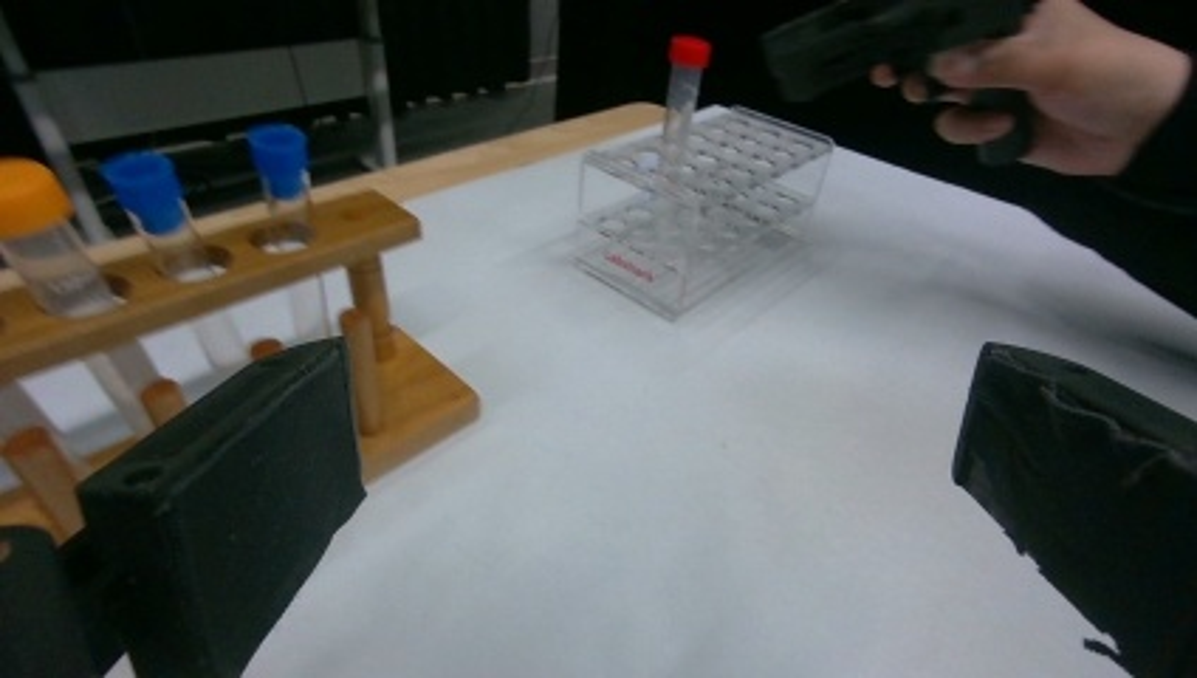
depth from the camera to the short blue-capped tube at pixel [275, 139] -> Close to 201 mm.
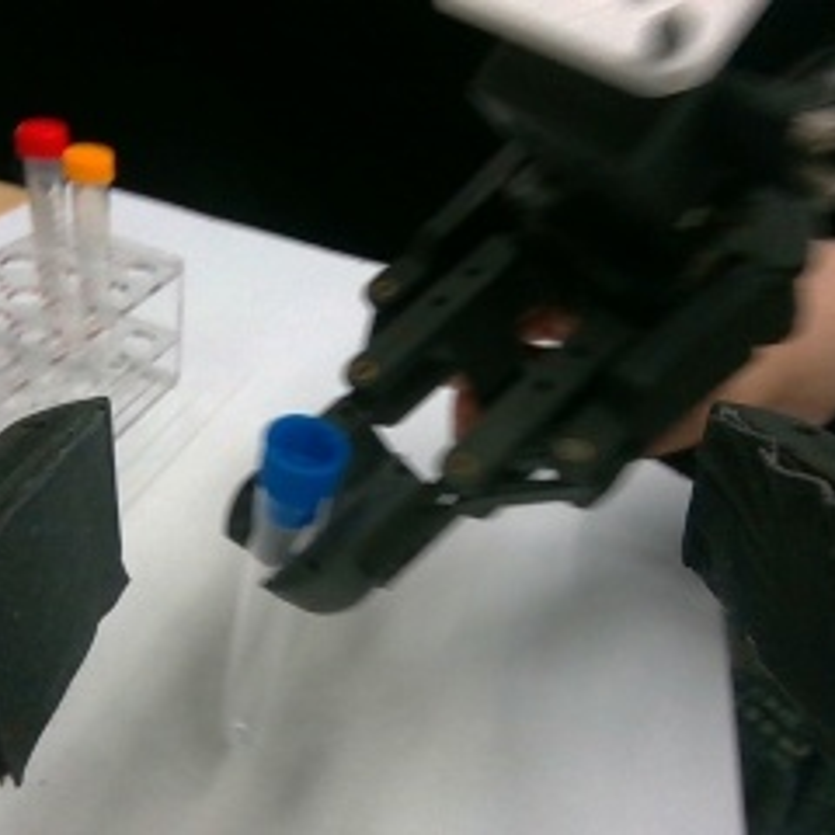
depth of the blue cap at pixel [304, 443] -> Close to 157 mm.
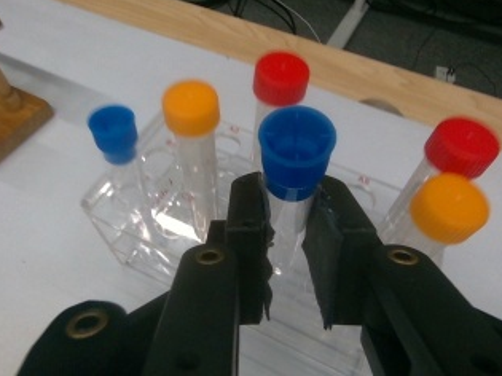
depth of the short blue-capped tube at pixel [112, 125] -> Close to 124 mm.
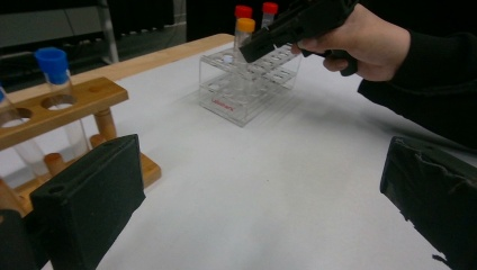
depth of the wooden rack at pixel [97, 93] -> Close to 196 mm.
